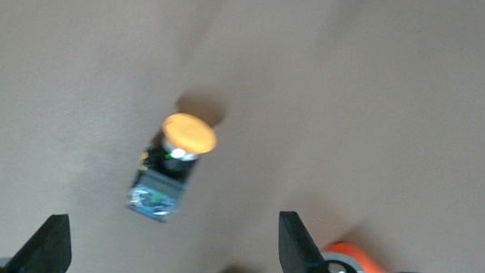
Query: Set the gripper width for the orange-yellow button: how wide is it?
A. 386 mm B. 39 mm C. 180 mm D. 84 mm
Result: B. 39 mm
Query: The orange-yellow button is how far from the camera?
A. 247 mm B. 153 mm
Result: A. 247 mm
